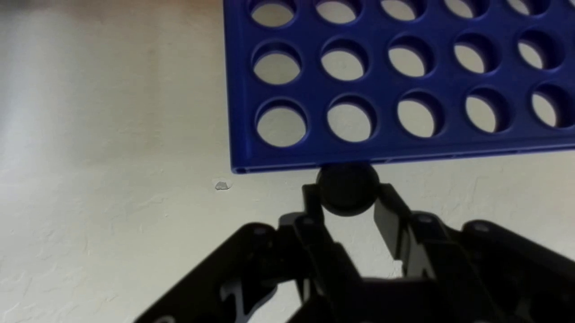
Quick one: depth of the spot at <356, 229> (centimeters)? Digits only.
34.2
the spot at <19, 163> or the spot at <505, 160> nearer to camera
spot at <19, 163>
Who's closer to the camera, the spot at <112, 282> or the spot at <552, 197>?
spot at <112, 282>
Depth to the spot at <110, 209>, please. Use centimeters. Digits only.
31.6
Say how far the spot at <110, 209> is from the spot at <505, 160>. Use centimeters. Digits only.
43.0
